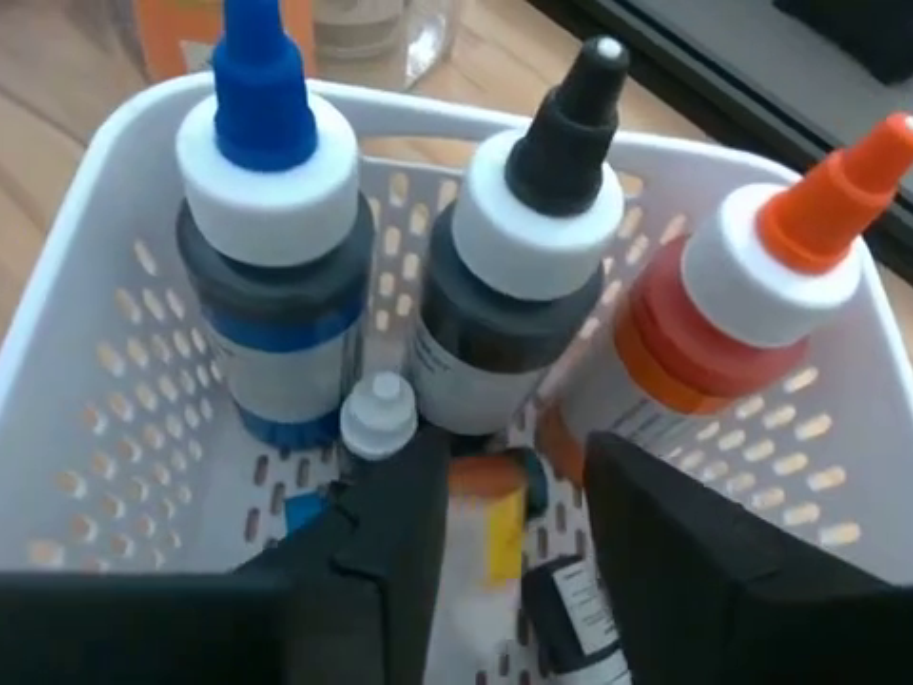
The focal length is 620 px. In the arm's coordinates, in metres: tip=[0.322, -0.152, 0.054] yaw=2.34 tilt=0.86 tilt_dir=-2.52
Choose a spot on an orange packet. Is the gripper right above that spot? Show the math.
Orange packet: at (495, 514)
Where the gripper would land: (470, 527)
Gap right in the image ≈ 0.006 m
Gap up in the image ≈ 0.003 m
Image right, in the arm's axes = (cos(yaw), sin(yaw)) = (cos(2.34), sin(2.34)) = (-0.696, 0.718)
Image up, in the arm's axes = (-sin(yaw), cos(yaw)) = (-0.718, -0.696)
Move = gap right · image right + gap up · image up = 0.006 · (-0.696, 0.718) + 0.003 · (-0.718, -0.696) = (-0.006, 0.002) m
New position = tip + move = (0.322, -0.152) + (-0.006, 0.002) = (0.316, -0.150) m
Distance to move = √((-0.006)² + 0.002²) = 0.006 m
Lined up (within 0.02 m)? 0.006 < 0.02, so yes
